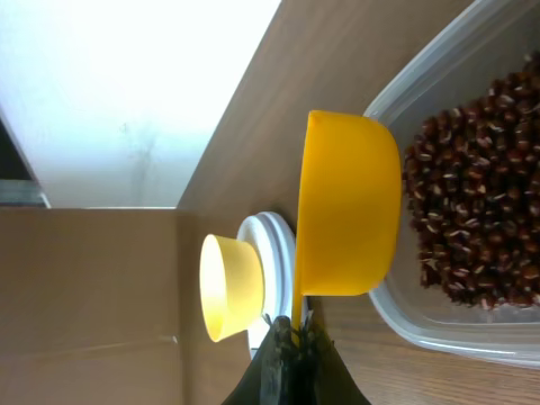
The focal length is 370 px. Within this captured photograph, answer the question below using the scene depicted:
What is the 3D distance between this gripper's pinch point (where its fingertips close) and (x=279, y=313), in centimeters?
30.2

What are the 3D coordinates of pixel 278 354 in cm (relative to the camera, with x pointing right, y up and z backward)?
(0.2, -3.0, -7.1)

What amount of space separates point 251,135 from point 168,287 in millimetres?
753

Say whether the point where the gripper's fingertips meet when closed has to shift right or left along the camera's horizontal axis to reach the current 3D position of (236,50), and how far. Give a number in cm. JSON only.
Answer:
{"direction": "left", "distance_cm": 5.7}

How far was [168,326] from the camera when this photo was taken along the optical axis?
3.687 feet

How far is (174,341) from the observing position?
3.664 ft

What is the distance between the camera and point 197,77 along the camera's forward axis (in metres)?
0.608

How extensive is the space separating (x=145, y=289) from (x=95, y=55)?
771 mm

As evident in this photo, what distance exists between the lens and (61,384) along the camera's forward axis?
1009 millimetres

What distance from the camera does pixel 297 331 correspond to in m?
0.084

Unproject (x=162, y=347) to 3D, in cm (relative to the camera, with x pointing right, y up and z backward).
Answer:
(-31.3, -42.5, -110.3)

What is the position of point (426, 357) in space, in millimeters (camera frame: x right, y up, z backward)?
(104, -103, -233)

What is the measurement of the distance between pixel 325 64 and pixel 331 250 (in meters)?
0.306

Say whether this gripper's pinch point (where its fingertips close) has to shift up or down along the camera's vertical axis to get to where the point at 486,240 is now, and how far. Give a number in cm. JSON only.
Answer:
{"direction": "up", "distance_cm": 1.9}

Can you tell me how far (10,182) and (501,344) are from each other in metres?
1.329

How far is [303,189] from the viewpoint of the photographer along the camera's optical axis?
0.327 ft

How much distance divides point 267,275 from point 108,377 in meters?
0.881

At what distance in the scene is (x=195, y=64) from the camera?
57.7 centimetres

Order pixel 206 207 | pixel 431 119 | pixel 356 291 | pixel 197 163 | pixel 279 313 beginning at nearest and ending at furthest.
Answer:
pixel 356 291
pixel 431 119
pixel 279 313
pixel 206 207
pixel 197 163

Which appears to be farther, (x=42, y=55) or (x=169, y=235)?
(x=169, y=235)

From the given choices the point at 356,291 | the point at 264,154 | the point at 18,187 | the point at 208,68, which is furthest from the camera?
the point at 18,187

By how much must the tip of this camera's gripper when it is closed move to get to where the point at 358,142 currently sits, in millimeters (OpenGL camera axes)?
(18, 52, -11)

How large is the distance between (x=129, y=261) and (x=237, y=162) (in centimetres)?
69.3

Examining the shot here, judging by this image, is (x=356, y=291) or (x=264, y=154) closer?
(x=356, y=291)

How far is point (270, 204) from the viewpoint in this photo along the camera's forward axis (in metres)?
0.489

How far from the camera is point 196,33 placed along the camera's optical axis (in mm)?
515
